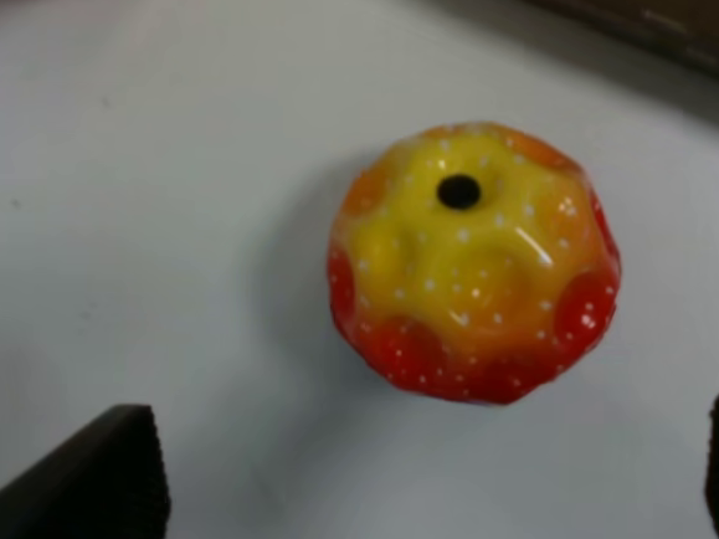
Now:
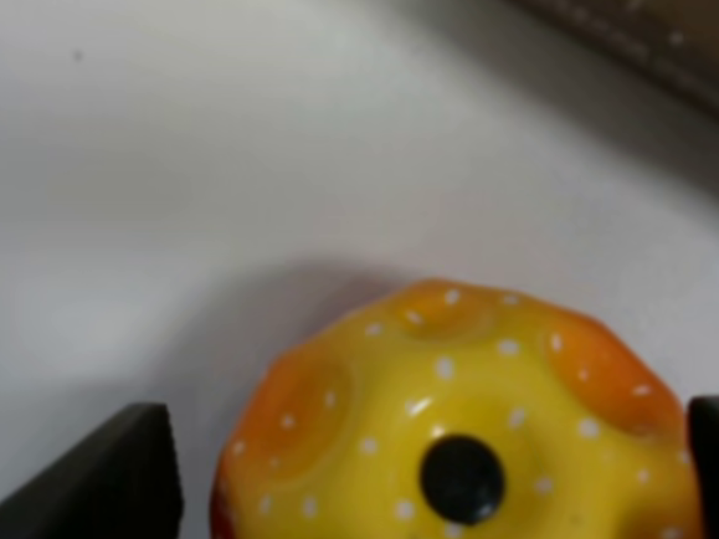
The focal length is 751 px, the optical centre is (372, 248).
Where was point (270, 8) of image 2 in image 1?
[328, 1]
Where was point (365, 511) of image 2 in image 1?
[411, 208]
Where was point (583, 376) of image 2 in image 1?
[520, 147]
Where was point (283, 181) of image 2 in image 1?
[346, 103]
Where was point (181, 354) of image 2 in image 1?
[295, 217]
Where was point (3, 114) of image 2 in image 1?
[180, 81]
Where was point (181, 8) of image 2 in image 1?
[278, 7]
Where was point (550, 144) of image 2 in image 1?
[507, 62]
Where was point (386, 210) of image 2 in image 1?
[411, 114]
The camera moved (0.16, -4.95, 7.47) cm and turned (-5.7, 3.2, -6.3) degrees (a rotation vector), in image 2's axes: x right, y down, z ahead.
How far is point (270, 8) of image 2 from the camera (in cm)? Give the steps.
Same point in image 1: (328, 1)
Lens distortion: small
Corrected for the turn = (328, 1) rotated by (5.7, -3.2, 6.3) degrees = (316, -92)
Shift in y = -92 - 8 = -100 px
Pixels from centre = -92 - 248 = -340 px
Depth = (focal length * move down - pixels from centre * move ahead) / shift = (751 * (-4.95) - (-340) * 7.47) / (-100) = (-3717.45 - (-2539.8)) / (-100) = -1177.65 / (-100) = 11.8 cm
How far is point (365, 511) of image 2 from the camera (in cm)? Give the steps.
Same point in image 1: (411, 208)
Lens distortion: small
Corrected for the turn = (411, 208) rotated by (5.7, -3.2, 6.3) degrees = (378, 135)
Shift in y = 135 - 511 = -376 px
Pixels from centre = 135 - 248 = -113 px
Depth = (focal length * move down - pixels from centre * move ahead) / shift = (751 * (-4.95) - (-113) * 7.47) / (-376) = (-3717.45 - (-844.11)) / (-376) = -2873.34 / (-376) = 7.6 cm
